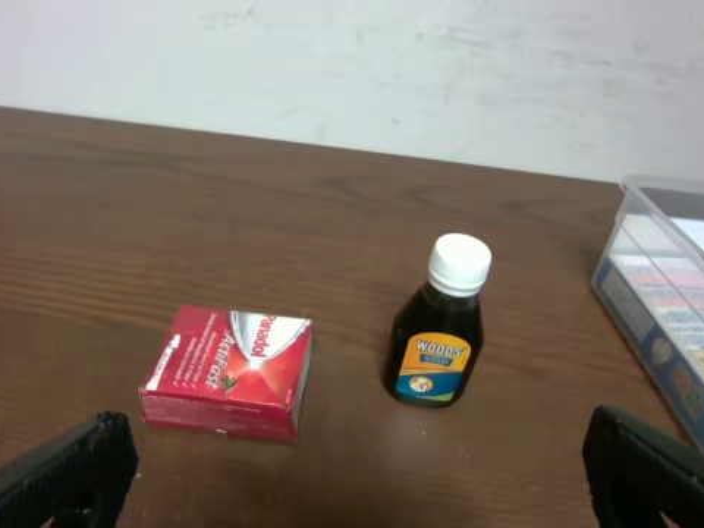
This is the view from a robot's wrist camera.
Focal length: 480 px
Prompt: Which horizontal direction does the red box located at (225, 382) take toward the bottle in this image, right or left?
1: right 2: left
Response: 1

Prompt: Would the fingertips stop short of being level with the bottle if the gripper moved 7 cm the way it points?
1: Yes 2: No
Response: 1

